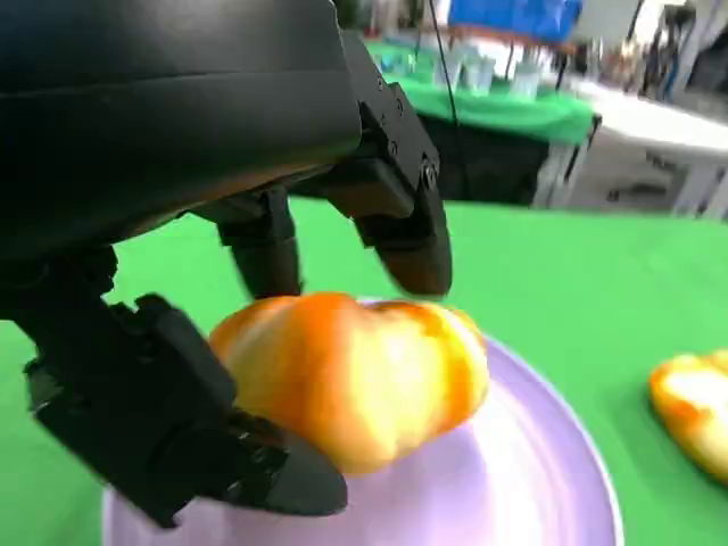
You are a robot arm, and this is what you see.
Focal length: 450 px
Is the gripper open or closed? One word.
Closed
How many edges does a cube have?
A cube has twelve edges.
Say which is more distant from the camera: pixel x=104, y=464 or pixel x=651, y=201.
Pixel x=651, y=201.
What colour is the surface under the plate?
The surface under the plate is green.
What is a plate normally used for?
A plate is normally used for holding or serving food.
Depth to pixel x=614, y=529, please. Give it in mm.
161 mm.
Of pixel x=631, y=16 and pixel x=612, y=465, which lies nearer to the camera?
Pixel x=612, y=465.
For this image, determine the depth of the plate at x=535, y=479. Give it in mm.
198 mm.
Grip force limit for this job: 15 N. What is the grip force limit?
15 N
